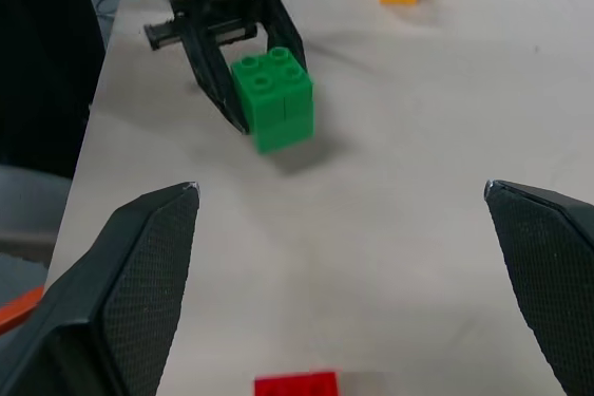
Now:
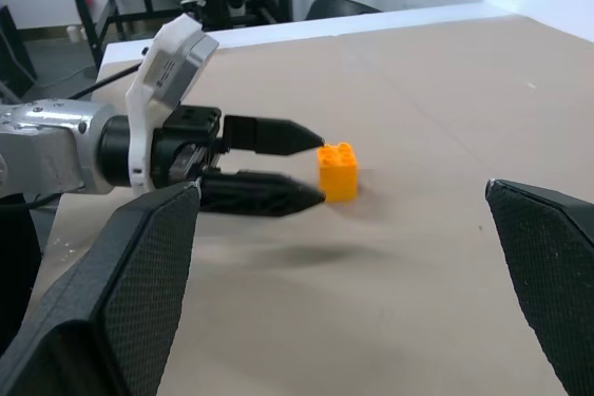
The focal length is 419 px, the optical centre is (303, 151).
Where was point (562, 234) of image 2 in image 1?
on the gripper
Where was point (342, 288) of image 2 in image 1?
[383, 78]
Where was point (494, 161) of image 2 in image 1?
out of view
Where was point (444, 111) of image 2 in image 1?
out of view
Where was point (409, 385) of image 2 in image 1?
[428, 157]
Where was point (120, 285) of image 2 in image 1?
on the gripper
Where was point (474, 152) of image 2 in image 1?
out of view
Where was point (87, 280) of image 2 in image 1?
on the gripper
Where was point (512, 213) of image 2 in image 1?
on the gripper
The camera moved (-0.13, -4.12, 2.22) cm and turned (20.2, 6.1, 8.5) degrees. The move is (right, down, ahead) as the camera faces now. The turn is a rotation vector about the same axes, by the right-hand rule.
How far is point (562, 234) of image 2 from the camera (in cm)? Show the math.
Match in image 1: it moves with the camera, so can't triangulate
Depth: about 7.3 cm
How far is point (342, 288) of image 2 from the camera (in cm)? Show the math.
Match in image 1: (383, 78)
Lens distortion: small
Corrected for the turn = (383, 78) rotated by (-20.2, -6.1, -8.5) degrees = (337, 219)
Parallax in y = 219 - 288 = -69 px
Pixels from centre = 219 - 151 = 68 px
Depth = (focal length * move down - pixels from centre * move ahead) / parallax = (419 * (-4.12) - 68 * 2.22) / (-69) = (-1726.28 - 150.96) / (-69) = -1877.24 / (-69) = 27.2 cm
